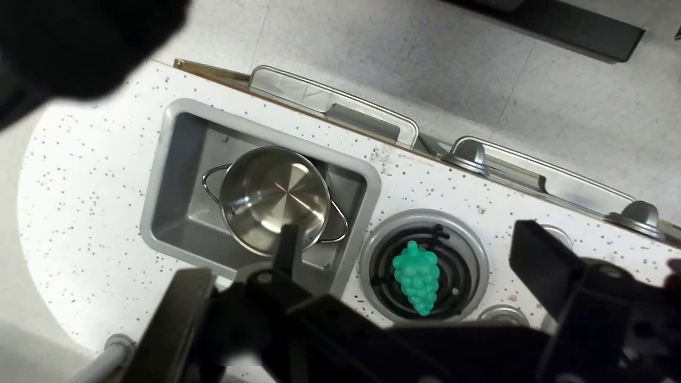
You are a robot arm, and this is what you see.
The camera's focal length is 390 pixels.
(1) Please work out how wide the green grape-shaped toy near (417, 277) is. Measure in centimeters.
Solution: 4.7
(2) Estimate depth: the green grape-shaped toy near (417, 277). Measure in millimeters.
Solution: 399
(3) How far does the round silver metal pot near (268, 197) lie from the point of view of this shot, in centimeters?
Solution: 48.9
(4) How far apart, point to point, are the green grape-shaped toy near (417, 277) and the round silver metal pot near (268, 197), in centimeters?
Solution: 20.7
